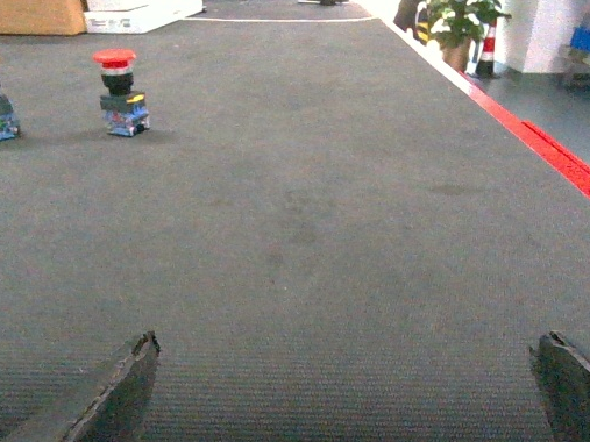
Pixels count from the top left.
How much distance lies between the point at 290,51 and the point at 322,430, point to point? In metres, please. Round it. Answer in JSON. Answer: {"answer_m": 0.85}
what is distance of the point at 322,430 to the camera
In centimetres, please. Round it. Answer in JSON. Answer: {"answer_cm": 21}
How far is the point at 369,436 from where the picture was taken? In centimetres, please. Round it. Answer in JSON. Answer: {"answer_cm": 21}
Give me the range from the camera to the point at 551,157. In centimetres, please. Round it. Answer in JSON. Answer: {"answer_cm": 46}
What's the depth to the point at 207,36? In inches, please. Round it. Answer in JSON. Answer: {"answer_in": 45}
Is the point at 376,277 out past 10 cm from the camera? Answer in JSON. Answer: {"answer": true}
